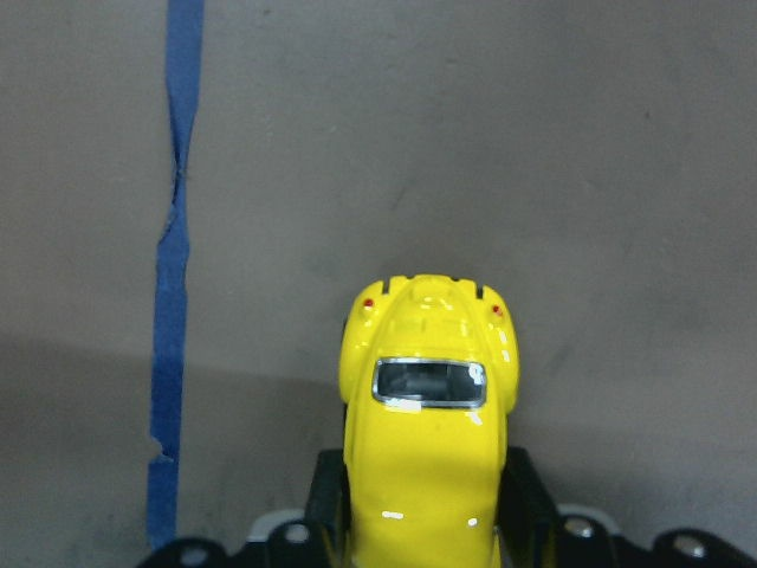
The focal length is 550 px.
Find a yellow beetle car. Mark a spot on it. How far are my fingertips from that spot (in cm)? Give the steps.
Where the fingertips would meet: at (422, 485), depth ≈ 16.0 cm
Yellow beetle car: at (429, 346), depth ≈ 13.0 cm
Ahead = object depth − fingertip depth = 13.0 − 16.0 = -3.0 cm
Right of the fingertips ≈ 0.0 cm
Down from the fingertips ≈ -4.4 cm
Straight-line distance = √(ahead² + right² + down²) = √((-3.0)² + 0.0² + (-4.4)²) = 5.3 cm
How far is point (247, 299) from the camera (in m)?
0.160
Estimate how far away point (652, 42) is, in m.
0.138
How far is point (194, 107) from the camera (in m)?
0.151
